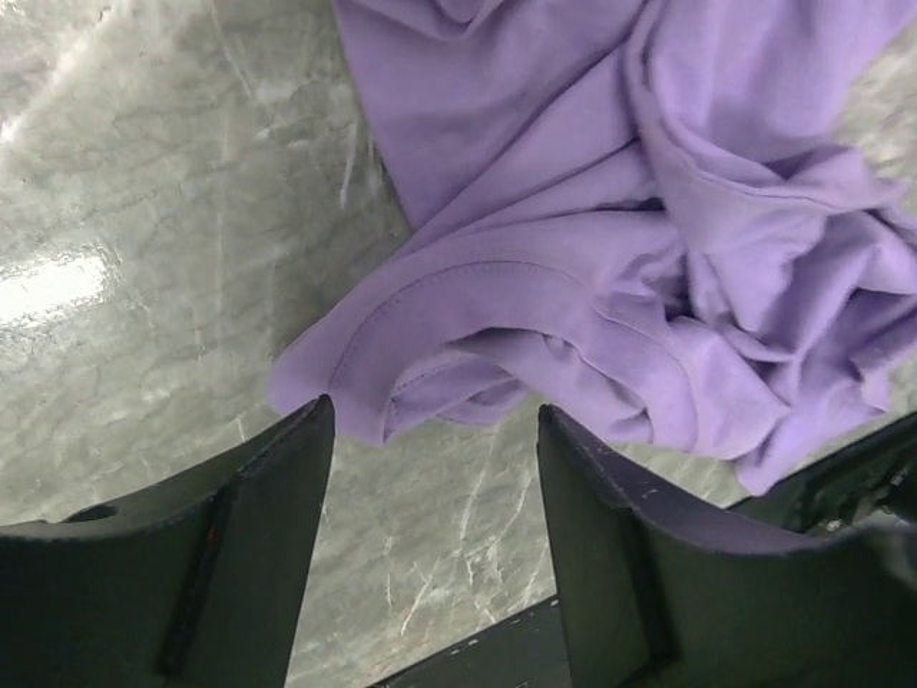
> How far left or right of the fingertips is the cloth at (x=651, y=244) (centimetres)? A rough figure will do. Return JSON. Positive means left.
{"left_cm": -8}
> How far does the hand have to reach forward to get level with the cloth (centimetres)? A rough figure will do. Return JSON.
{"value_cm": 8}
